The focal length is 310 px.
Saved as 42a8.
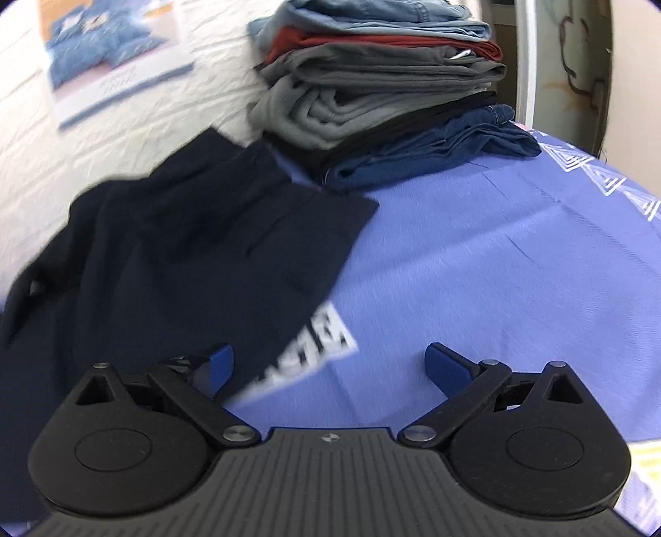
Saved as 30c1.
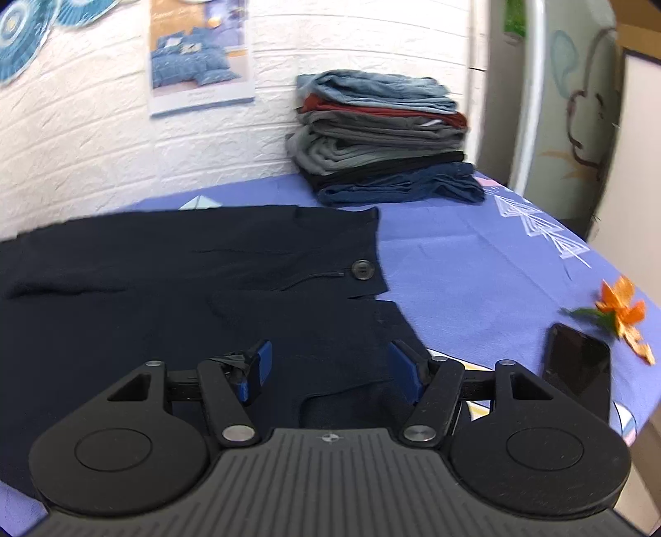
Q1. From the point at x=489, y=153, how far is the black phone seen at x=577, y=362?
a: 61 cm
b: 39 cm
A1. a

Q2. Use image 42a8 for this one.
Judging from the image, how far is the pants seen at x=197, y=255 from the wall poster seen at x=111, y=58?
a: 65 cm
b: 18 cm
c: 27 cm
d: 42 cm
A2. c

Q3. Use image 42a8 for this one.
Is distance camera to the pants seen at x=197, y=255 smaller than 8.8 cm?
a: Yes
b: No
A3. b

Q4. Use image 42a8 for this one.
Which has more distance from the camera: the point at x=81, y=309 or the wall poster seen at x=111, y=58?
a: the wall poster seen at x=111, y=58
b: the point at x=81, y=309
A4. a

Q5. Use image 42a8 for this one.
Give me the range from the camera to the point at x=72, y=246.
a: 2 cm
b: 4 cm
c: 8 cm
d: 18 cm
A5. d

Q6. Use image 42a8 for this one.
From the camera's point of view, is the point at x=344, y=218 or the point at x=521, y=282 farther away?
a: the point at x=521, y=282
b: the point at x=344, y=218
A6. b

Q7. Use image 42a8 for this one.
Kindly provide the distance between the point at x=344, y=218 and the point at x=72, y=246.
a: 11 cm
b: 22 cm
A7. b

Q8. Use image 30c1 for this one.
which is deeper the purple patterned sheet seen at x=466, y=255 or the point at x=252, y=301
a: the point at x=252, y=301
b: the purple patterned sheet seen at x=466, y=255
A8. b

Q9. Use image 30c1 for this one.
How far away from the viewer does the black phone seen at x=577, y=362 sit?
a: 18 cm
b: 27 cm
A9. a

